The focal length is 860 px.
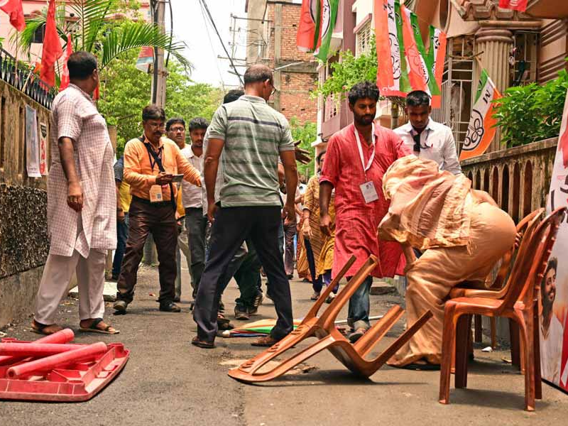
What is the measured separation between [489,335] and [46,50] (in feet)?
23.2

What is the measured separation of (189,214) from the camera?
9.00 m

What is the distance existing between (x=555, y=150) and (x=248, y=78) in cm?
240

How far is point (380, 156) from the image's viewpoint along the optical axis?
23.4 ft

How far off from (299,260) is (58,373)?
8.63m

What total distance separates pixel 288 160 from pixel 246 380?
2132 mm

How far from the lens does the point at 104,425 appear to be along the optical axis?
159 inches

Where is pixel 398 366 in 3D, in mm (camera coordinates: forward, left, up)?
(5884, -783, -1045)

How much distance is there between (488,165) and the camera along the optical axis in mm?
8439

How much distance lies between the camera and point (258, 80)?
22.1 ft

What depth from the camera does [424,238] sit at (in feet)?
18.8

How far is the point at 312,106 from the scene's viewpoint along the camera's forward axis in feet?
185

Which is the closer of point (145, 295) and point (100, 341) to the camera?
point (100, 341)

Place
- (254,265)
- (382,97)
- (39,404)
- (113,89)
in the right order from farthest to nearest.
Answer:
(113,89) → (382,97) → (254,265) → (39,404)

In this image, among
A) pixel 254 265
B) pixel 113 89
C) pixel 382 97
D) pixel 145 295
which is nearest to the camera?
pixel 254 265

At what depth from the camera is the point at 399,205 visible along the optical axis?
19.0 feet

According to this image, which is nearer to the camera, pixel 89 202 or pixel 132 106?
pixel 89 202

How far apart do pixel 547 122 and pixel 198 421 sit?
5669mm

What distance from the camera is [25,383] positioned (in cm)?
449

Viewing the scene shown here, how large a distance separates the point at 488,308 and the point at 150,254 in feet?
40.6

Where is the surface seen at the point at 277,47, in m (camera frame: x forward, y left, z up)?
(53.97, 0.42, 10.38)

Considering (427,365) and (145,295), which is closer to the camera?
(427,365)

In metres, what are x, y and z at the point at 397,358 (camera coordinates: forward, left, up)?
(5.91, -0.78, -1.00)
